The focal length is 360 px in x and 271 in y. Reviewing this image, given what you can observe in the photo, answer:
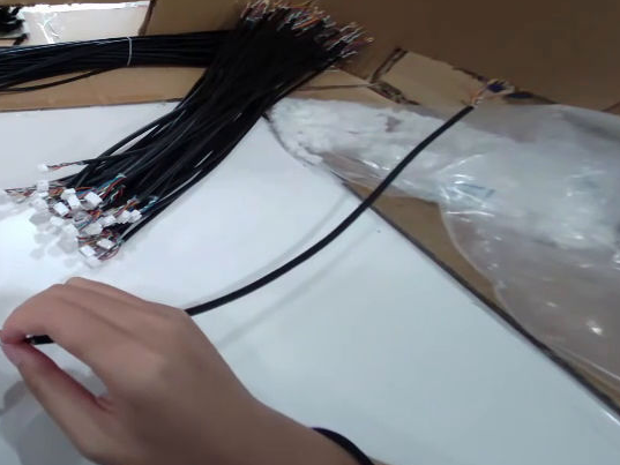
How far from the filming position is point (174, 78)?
457 mm

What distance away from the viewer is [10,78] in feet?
1.016

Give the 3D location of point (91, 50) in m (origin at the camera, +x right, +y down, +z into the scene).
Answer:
(-0.194, -0.281, 0.377)

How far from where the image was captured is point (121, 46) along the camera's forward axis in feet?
1.325

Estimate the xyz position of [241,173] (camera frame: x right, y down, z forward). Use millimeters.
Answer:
(-40, -67, 392)

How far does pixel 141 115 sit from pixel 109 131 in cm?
5.5

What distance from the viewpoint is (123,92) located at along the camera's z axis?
400 mm

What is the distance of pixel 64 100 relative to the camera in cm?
34.8

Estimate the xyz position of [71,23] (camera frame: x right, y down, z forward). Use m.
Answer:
(-0.286, -0.439, 0.478)

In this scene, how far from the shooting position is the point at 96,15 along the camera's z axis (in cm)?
51.4

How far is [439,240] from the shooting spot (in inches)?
16.69

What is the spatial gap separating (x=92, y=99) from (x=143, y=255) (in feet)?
0.831

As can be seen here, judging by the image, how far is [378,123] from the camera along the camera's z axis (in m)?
0.511

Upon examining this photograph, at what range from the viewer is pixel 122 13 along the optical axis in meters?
0.552
